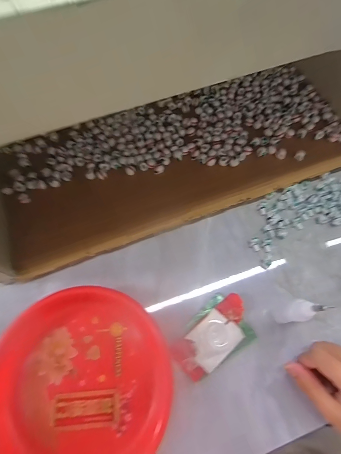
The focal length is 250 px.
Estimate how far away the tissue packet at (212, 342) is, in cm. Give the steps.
Opposite edges: (172, 358), (243, 303)
True span ≈ 11.1 cm
Span in the image = √((243 - 172)² + (358 - 303)²) = 90 px
Depth = focal length × true span / span in the image = 250 × 11.1 / 90 = 30.8 cm
